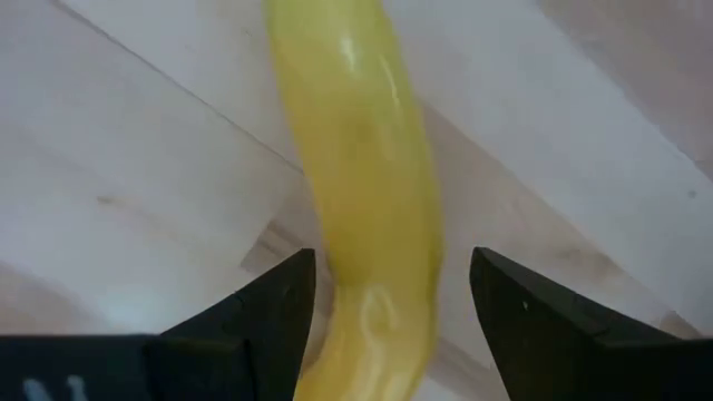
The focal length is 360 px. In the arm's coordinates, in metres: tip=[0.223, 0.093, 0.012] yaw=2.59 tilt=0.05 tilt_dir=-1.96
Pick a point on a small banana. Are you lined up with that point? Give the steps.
Small banana: pixel (362, 167)
Going straight down, the gripper lands at: (392, 250)
Error right in the picture ~ -0.010 m
Error up in the picture ~ 0.027 m
Picture right, in the arm's axes = (cos(yaw), sin(yaw)) = (cos(2.59), sin(2.59)) = (-0.852, 0.524)
Picture up, in the arm's axes = (-sin(yaw), cos(yaw)) = (-0.524, -0.852)
Move = error right * picture right + error up * picture up = -0.010 * (-0.852, 0.524) + 0.027 * (-0.524, -0.852) = (-0.006, -0.028) m
New position = tip + move = (0.223, 0.093) + (-0.006, -0.028) = (0.217, 0.065) m
Distance to move = sqrt((-0.006)**2 + (-0.028)**2) = 0.029 m
Lined up (within 0.02 m)? 0.029 >= 0.02, so no
